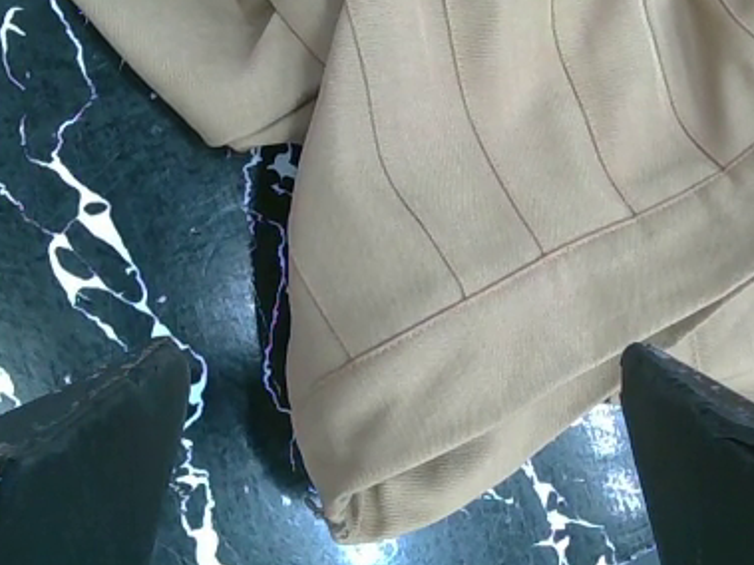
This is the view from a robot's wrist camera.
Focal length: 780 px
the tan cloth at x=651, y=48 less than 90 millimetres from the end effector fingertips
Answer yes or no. No.
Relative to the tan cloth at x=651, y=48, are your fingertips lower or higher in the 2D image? Lower.
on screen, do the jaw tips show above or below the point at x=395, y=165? Below.
